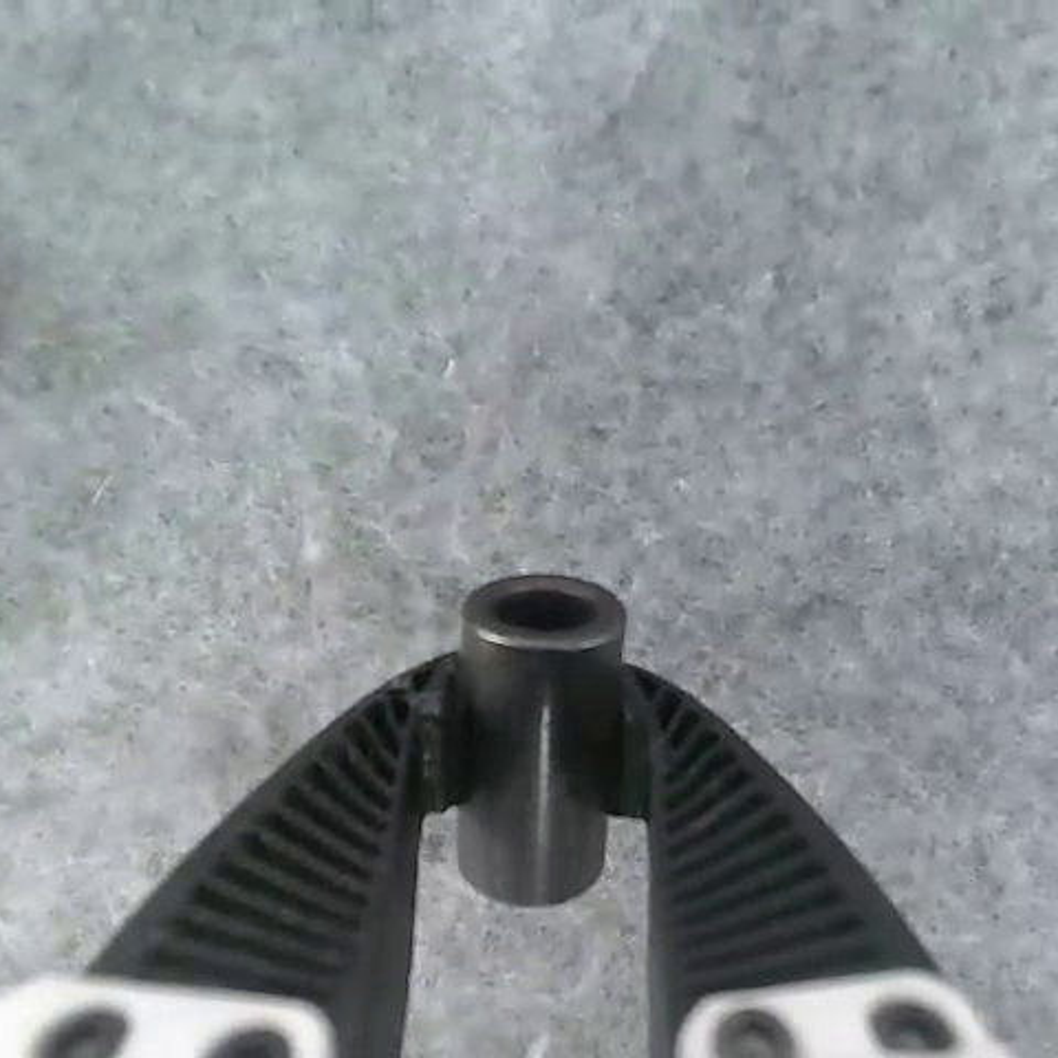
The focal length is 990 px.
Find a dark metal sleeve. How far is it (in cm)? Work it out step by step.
Pixel: (541, 649)
Opposite edges: (533, 905), (544, 577)
Apparent size = √((544 - 533)² + (905 - 577)²) = 328 px
Real size ≈ 4.0 cm
Distance from the camera = focal length × real size / apparent size = 990 × 4.0 / 328 = 12.1 cm
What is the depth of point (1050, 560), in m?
0.157
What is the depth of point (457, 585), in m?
0.162
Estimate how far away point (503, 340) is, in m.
0.161
